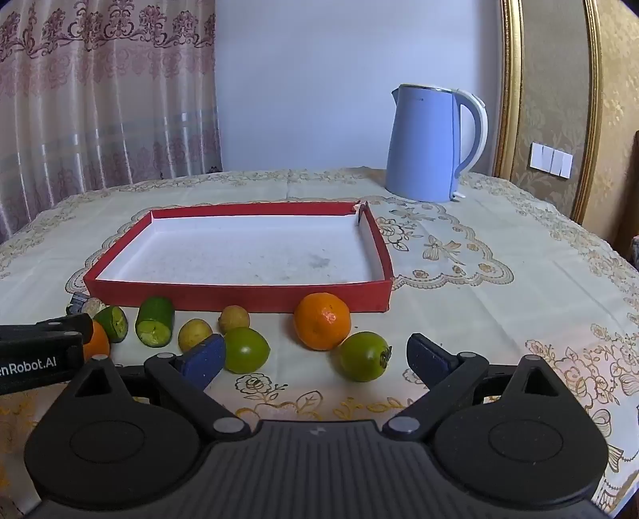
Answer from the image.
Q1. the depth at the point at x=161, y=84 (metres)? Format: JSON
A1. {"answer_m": 0.942}

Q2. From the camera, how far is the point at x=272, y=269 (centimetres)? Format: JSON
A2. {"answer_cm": 32.4}

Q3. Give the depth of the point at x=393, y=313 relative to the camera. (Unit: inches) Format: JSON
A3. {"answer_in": 10.4}

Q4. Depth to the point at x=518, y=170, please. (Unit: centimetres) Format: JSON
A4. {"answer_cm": 80.6}

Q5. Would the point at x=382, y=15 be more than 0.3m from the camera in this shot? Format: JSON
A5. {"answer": true}

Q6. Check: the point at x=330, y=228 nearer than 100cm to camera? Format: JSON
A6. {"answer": true}

